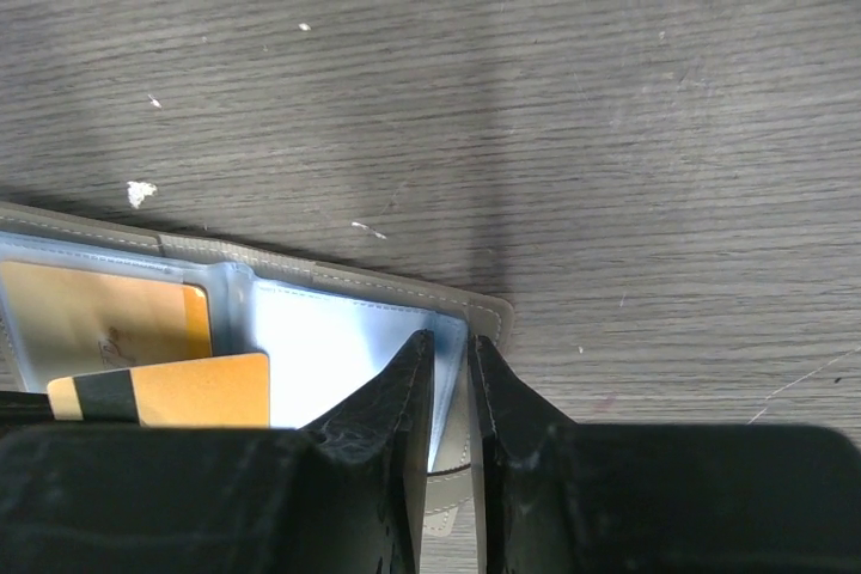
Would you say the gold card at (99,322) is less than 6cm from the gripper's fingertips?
Nope

